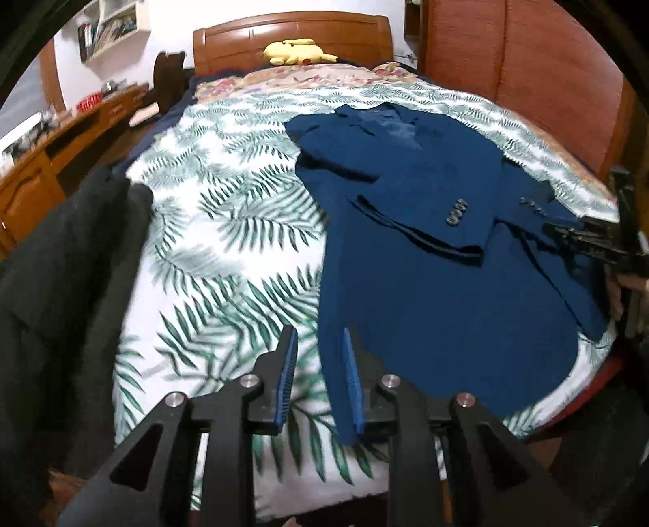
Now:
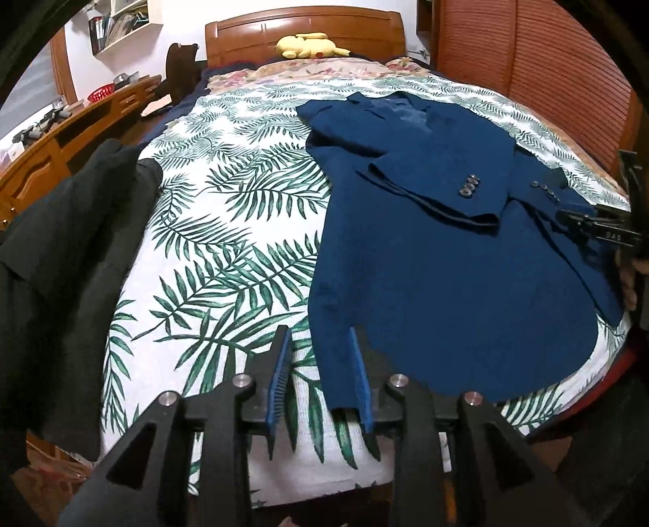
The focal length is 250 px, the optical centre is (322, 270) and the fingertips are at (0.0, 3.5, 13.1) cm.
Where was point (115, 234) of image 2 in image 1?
[113, 269]
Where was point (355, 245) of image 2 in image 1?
[347, 280]
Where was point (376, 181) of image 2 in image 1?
[365, 211]
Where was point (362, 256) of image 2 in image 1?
[354, 291]
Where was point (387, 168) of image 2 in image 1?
[375, 199]
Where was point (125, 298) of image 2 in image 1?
[129, 333]
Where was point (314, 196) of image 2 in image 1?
[305, 225]
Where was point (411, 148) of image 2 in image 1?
[400, 170]
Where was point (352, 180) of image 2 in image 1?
[342, 208]
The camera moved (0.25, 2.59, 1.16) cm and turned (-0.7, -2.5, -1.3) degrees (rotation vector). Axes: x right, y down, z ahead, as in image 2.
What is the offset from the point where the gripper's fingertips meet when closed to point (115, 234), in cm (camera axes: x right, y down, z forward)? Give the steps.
In image 1: (113, 269)
Lens distortion: too large to triangulate
Estimated depth ≈ 17.3 cm
Right of the camera ≈ -19.4 cm
Down from the camera ≈ -3.3 cm
From the fingertips = (right, down, depth) - fingertips = (-19.4, -3.3, 17.3) - (0.0, 3.5, 13.1) = (-19.4, -6.8, 4.2) cm
Is that point where the fingertips would close? no
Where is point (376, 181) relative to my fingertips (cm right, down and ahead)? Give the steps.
In image 1: (365, 211)
Lens distortion: too large to triangulate
Estimated depth ≈ 21.2 cm
Right of the camera ≈ 4.8 cm
Down from the camera ≈ -8.0 cm
From the fingertips = (right, down, depth) - fingertips = (4.8, -8.0, 21.2) - (0.0, 3.5, 13.1) = (4.8, -11.5, 8.1) cm
Is that point where the fingertips would close? no
